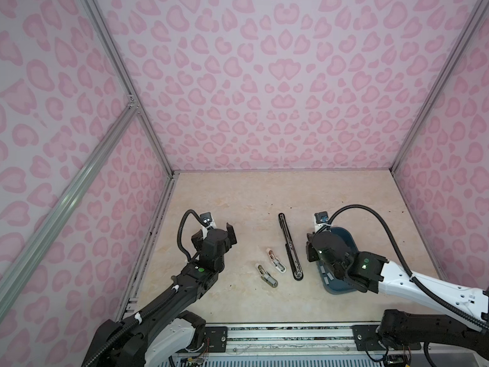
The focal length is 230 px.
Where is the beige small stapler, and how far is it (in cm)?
(264, 274), 86.5 cm
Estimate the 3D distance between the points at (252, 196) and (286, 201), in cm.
16.5
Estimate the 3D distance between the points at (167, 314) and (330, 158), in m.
0.999
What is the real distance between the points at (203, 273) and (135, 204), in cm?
56.6
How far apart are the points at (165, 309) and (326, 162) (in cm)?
99.5
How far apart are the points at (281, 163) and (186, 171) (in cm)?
51.4
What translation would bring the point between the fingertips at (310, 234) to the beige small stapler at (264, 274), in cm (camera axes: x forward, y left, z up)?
8.3, 15.8, -16.5
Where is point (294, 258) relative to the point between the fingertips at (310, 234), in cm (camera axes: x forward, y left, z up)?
11.4, 4.1, -11.6
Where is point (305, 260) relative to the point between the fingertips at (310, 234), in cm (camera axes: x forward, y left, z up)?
13.7, -0.3, -13.0
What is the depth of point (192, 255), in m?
0.655
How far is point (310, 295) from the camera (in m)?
0.841
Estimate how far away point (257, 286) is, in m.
0.859
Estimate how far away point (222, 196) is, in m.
1.132
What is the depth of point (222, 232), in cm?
67.0
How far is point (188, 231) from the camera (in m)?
1.012
